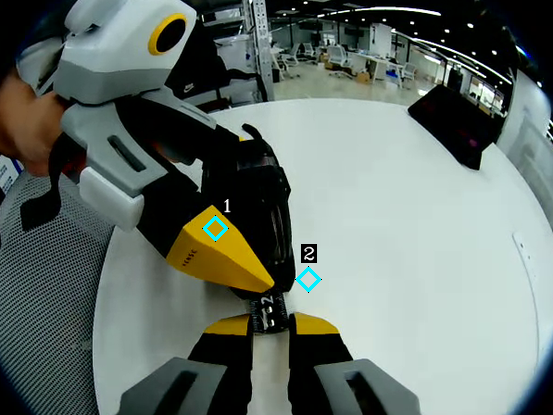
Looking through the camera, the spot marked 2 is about fourteen centimetres away.
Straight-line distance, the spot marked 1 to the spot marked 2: nine centimetres.
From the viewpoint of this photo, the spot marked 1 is eight centimetres away.
